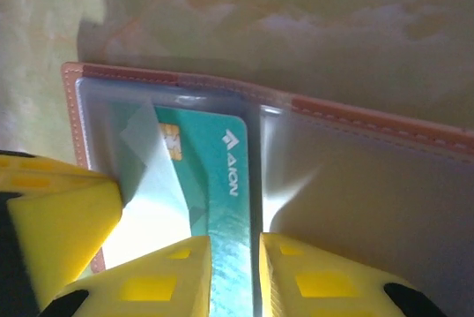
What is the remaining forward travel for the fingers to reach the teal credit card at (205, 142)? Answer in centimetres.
1.7 centimetres
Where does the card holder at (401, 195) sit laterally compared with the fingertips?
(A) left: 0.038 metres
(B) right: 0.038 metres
B
